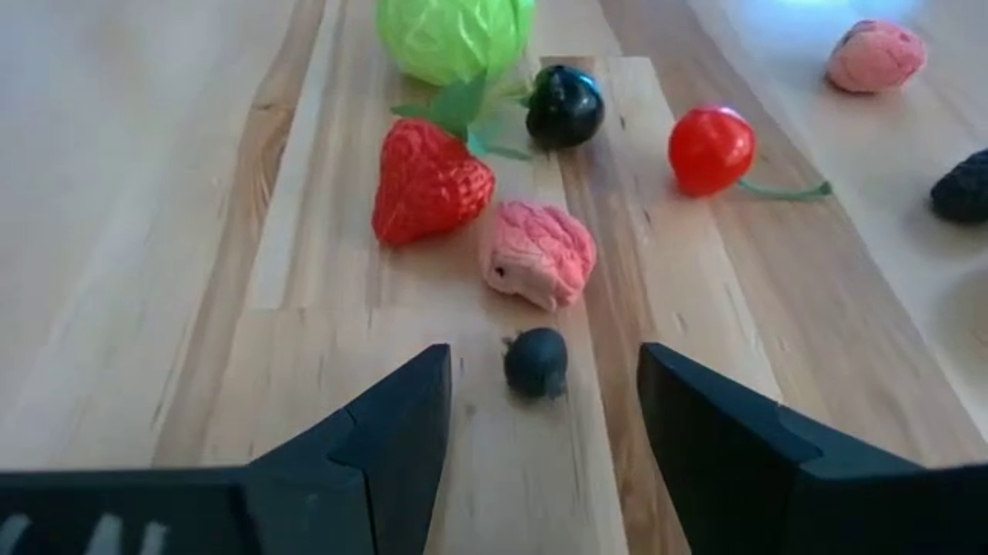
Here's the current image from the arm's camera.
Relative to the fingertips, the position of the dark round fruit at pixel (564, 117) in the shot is higher.
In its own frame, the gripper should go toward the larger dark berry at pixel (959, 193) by 125 mm to the right and 27 mm up.
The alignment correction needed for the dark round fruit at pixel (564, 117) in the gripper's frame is 8 mm to the right and 48 mm up.
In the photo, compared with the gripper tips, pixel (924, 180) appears higher.
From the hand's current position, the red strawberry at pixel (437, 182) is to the left.
